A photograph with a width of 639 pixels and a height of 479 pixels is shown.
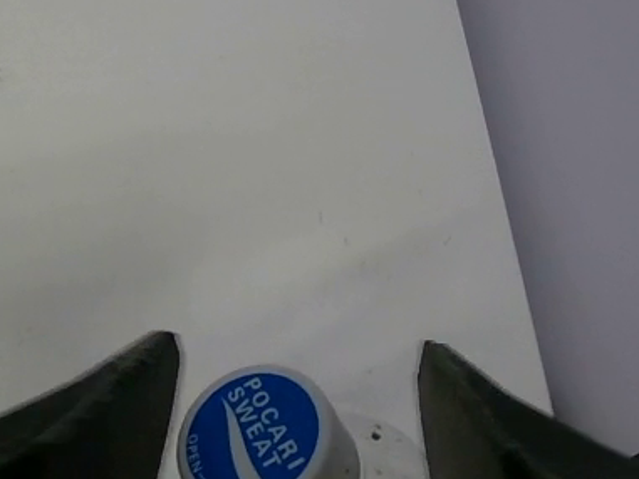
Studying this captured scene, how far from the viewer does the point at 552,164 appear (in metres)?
0.781

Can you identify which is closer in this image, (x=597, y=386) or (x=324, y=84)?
(x=324, y=84)

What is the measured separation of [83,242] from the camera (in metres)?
0.440

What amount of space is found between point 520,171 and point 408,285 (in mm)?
259

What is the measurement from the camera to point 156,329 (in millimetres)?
469

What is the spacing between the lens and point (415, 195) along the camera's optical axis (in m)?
0.673

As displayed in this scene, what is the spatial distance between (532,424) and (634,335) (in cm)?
75.9

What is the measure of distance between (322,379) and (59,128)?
29.2 centimetres

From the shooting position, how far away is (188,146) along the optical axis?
0.503 metres

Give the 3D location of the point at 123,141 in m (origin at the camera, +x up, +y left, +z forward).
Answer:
(0.069, 0.138, 0.468)

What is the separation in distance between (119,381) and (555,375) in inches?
32.85

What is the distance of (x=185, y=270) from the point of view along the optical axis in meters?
0.489

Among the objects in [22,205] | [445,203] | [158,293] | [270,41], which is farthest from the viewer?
[445,203]

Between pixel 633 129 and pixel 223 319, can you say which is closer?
pixel 223 319

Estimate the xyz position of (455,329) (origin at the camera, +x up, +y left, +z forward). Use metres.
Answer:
(-0.096, -0.144, 0.696)

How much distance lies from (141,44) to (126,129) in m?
0.066

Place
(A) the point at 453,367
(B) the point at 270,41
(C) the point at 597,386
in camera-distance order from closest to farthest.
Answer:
1. (A) the point at 453,367
2. (B) the point at 270,41
3. (C) the point at 597,386

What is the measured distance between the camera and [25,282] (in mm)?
413

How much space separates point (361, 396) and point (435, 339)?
0.390 ft

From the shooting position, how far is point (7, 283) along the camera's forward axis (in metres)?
0.405

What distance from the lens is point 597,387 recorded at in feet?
2.681

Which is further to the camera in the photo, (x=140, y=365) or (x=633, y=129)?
(x=633, y=129)

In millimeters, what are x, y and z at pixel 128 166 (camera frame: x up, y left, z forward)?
(51, 135, 468)
